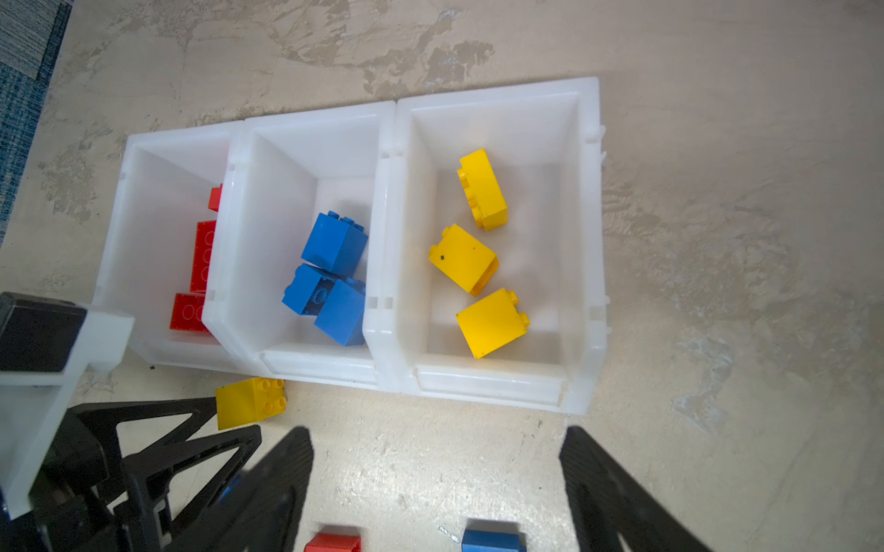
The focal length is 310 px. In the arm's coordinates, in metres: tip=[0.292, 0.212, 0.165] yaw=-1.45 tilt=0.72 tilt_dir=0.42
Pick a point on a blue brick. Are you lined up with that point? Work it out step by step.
Blue brick: pixel (339, 320)
Spot straight below the gripper: (478, 393)
Offset right in the image ≈ -0.104 m
Offset up in the image ≈ 0.046 m
Image right, in the arm's axes = (cos(yaw), sin(yaw)) = (cos(-1.45), sin(-1.45)) = (0.121, -0.993)
Image up, in the arm's axes = (-sin(yaw), cos(yaw)) = (0.993, 0.121)
Move = offset right * image right + offset up * image up = -0.104 * (0.121, -0.993) + 0.046 * (0.993, 0.121) = (0.033, 0.109) m
Goal = tip + move = (0.292, 0.212) + (0.033, 0.109) = (0.325, 0.321) m
Distance to move = sqrt(0.033^2 + 0.109^2) = 0.114 m
Lined up (within 0.02 m)? 0.114 >= 0.02, so no
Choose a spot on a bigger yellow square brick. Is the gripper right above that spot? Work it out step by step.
Bigger yellow square brick: pixel (492, 323)
Spot straight below the gripper: (478, 393)
Offset right in the image ≈ 0.011 m
Offset up in the image ≈ 0.042 m
Image right, in the arm's axes = (cos(yaw), sin(yaw)) = (cos(-1.45), sin(-1.45)) = (0.121, -0.993)
Image up, in the arm's axes = (-sin(yaw), cos(yaw)) = (0.993, 0.121)
Move = offset right * image right + offset up * image up = 0.011 * (0.121, -0.993) + 0.042 * (0.993, 0.121) = (0.043, -0.006) m
Goal = tip + move = (0.292, 0.212) + (0.043, -0.006) = (0.335, 0.206) m
Distance to move = sqrt(0.043^2 + (-0.006)^2) = 0.043 m
Lined up (within 0.02 m)? 0.043 >= 0.02, so no
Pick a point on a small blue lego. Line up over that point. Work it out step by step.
Small blue lego: pixel (336, 242)
Spot straight below the gripper: (478, 393)
Offset right in the image ≈ -0.107 m
Offset up in the image ≈ 0.103 m
Image right, in the arm's axes = (cos(yaw), sin(yaw)) = (cos(-1.45), sin(-1.45)) = (0.121, -0.993)
Image up, in the arm's axes = (-sin(yaw), cos(yaw)) = (0.993, 0.121)
Move = offset right * image right + offset up * image up = -0.107 * (0.121, -0.993) + 0.103 * (0.993, 0.121) = (0.089, 0.119) m
Goal = tip + move = (0.292, 0.212) + (0.089, 0.119) = (0.381, 0.331) m
Distance to move = sqrt(0.089^2 + 0.119^2) = 0.149 m
Lined up to begin with (within 0.02 m)? 0.149 >= 0.02, so no
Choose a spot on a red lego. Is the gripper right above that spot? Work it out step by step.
Red lego: pixel (204, 227)
Spot straight below the gripper: (478, 393)
Offset right in the image ≈ -0.257 m
Offset up in the image ≈ 0.133 m
Image right, in the arm's axes = (cos(yaw), sin(yaw)) = (cos(-1.45), sin(-1.45)) = (0.121, -0.993)
Image up, in the arm's axes = (-sin(yaw), cos(yaw)) = (0.993, 0.121)
Move = offset right * image right + offset up * image up = -0.257 * (0.121, -0.993) + 0.133 * (0.993, 0.121) = (0.101, 0.271) m
Goal = tip + move = (0.292, 0.212) + (0.101, 0.271) = (0.393, 0.483) m
Distance to move = sqrt(0.101^2 + 0.271^2) = 0.289 m
Lined up (within 0.02 m)? 0.289 >= 0.02, so no
